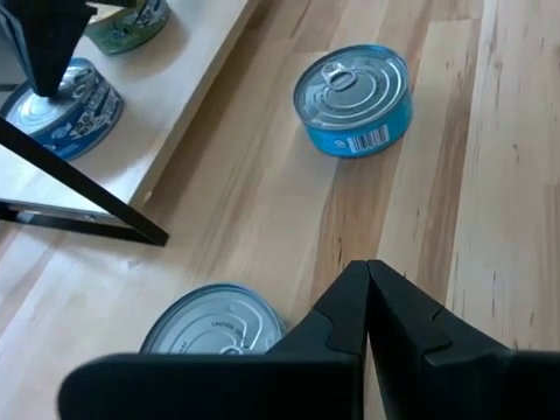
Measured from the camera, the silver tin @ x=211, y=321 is 20.5cm away.
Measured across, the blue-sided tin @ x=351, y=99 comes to 8.0cm.
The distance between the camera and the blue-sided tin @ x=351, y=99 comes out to 26.2cm.
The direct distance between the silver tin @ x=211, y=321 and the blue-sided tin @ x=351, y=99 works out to 16.8cm.
